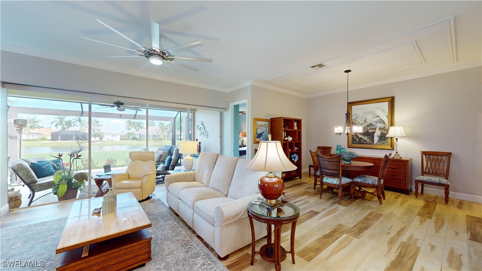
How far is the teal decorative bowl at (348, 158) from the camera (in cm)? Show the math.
Opposite edges: (340, 155), (357, 155)
True size ≈ 37.1 cm
Size in pixels = 357 - 340 = 17 px
Focal length ≈ 180 px
Distance = focal length * true size / size in pixels = 180 * 37.1 / 17 = 392.8 cm
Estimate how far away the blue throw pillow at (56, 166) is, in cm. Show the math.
Opposite edges: (55, 158), (58, 170)
True size ≈ 25.4 cm
Size in pixels = sqrt((58 - 55)^2 + (170 - 158)^2) = 12 px
Distance = focal length * true size / size in pixels = 180 * 25.4 / 12 = 381.0 cm
